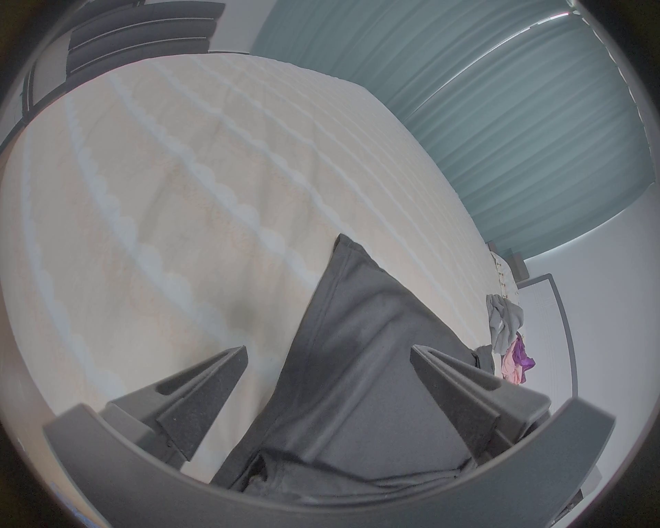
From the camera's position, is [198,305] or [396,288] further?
[396,288]

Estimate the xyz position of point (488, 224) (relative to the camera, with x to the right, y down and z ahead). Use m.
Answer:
(1.442, -0.366, 1.265)

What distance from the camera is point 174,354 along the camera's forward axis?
79mm

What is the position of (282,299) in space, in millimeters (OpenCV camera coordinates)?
(-36, 27, 133)

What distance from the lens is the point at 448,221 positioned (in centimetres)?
50.3

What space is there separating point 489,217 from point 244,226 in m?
1.876

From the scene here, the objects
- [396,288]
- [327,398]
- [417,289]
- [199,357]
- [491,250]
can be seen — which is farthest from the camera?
[491,250]

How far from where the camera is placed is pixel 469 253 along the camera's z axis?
0.547 meters

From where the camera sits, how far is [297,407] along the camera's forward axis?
10.3 centimetres

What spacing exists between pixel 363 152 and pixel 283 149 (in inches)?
7.67

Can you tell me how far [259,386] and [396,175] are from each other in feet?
1.435

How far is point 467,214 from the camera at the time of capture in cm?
93.9

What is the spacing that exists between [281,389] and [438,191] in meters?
0.749

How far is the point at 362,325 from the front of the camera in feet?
0.519

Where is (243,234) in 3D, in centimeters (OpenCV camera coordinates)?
(-6.8, -2.4, 13.1)

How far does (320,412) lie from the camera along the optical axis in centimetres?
10.8

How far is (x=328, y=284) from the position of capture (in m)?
0.156

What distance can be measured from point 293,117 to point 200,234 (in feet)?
0.806

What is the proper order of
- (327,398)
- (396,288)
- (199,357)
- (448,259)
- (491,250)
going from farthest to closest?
(491,250) → (448,259) → (396,288) → (327,398) → (199,357)

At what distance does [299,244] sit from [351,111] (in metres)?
0.488

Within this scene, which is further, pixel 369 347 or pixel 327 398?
pixel 369 347

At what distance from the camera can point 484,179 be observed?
104.7 centimetres

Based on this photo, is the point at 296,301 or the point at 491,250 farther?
the point at 491,250
